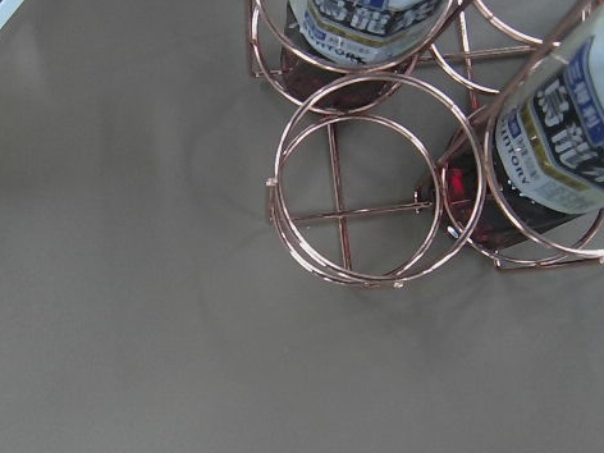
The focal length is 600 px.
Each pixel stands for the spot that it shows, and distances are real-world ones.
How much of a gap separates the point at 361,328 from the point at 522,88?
0.550ft

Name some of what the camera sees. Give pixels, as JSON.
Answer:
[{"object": "empty ring", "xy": [352, 207]}]

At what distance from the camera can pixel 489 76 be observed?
380mm

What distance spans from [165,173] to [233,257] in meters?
0.07

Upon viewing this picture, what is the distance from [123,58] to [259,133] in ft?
0.32

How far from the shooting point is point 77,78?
36.5cm

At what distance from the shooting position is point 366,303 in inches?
14.05

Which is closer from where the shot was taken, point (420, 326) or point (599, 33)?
point (599, 33)

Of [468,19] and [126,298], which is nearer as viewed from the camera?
[126,298]

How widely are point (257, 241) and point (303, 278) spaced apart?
36 mm

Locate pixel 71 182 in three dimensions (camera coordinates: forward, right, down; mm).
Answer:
(356, -140, -27)

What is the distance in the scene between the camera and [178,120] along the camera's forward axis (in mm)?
365

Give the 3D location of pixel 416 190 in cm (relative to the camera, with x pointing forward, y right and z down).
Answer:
(36.4, 6.9, -2.2)

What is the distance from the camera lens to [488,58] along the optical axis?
382 mm

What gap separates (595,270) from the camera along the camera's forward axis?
36.7 cm

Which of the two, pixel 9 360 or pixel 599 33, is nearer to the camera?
pixel 599 33

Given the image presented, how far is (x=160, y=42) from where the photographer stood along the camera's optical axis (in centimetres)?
37.1

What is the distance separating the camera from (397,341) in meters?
0.35
